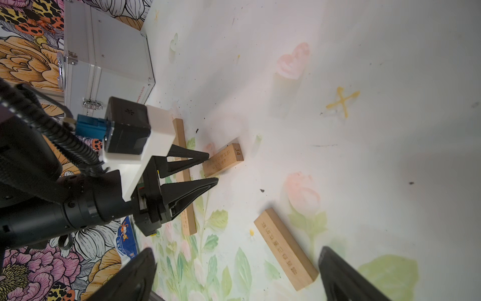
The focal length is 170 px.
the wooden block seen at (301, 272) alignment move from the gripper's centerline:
Right: 64 millimetres / down: 81 millimetres.
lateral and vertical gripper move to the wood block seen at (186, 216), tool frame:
Left: 95 millimetres / down: 145 millimetres.
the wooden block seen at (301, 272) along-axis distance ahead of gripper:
39 millimetres.
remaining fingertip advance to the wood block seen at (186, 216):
171 millimetres.
